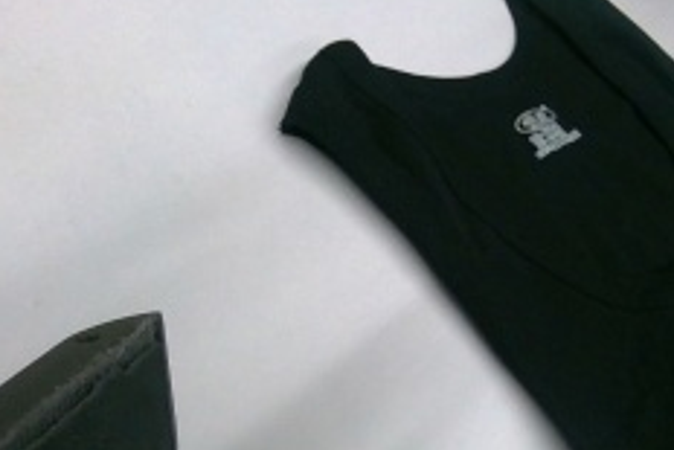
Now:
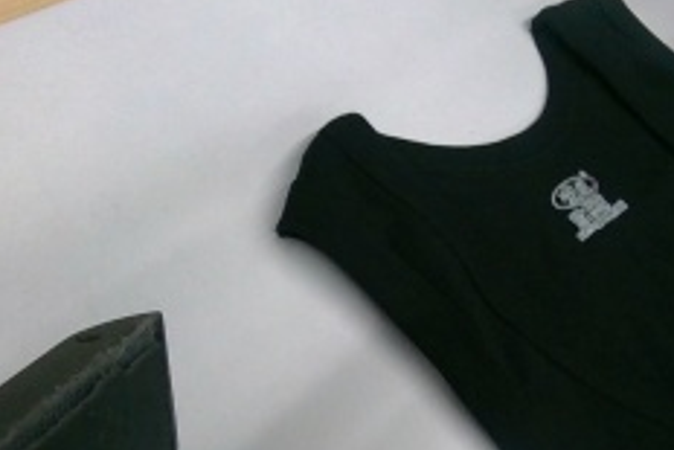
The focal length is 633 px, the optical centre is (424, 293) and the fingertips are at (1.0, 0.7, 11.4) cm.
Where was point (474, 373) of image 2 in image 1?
[445, 248]
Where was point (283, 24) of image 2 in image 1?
out of view
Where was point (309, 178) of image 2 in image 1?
[309, 88]
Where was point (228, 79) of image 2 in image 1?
[242, 9]
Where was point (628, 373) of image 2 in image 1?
[576, 261]
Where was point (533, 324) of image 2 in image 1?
[496, 217]
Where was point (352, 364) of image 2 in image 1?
[342, 236]
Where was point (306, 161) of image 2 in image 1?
[307, 74]
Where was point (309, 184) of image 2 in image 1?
[309, 93]
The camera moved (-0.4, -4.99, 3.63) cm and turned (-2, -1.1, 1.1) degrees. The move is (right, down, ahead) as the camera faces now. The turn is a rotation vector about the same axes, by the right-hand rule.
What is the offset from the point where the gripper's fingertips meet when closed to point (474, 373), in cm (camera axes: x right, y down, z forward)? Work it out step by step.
Match in image 1: (445, 248)
Lens distortion: small
Without the rotation = (445, 248) rotated by (2, 1.1, -1.1) degrees = (456, 225)
Parallax in y = 225 - 373 = -148 px
Pixels from centre = 225 - 293 = -68 px
Depth = (focal length · move down - pixels from centre · move ahead) / parallax = (633 · (-4.99) - (-68) · 3.63) / (-148) = (-3158.67 - (-246.84)) / (-148) = -2911.83 / (-148) = 19.7 cm
Right of the camera = (x - centre x) · depth / focal length = (474 - 424) · 19.7 / 633 = 1.6 cm
Down from the camera = (y - centre y) · depth / focal length = (373 - 293) · 19.7 / 633 = 2.5 cm
From the fingertips = (right, down, depth) - fingertips = (1.6, 2.5, 19.7) - (1.0, 0.7, 11.4) = (0.6, 1.8, 8.3) cm
Between the fingers? no
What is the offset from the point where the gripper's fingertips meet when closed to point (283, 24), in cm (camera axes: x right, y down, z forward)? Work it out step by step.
Match in image 1: out of view, so can't triangulate
Depth ≈ 24.5 cm
Right of the camera = (x - centre x) · depth / focal length = (283 - 424) · 24.5 / 633 = -5.5 cm
Down from the camera = (y - centre y) · depth / focal length = (24 - 293) · 24.5 / 633 = -10.4 cm
From the fingertips = (right, down, depth) - fingertips = (-5.5, -10.4, 24.5) - (1.0, 0.7, 11.4) = (-6.5, -11.1, 13.1) cm
Between the fingers? no
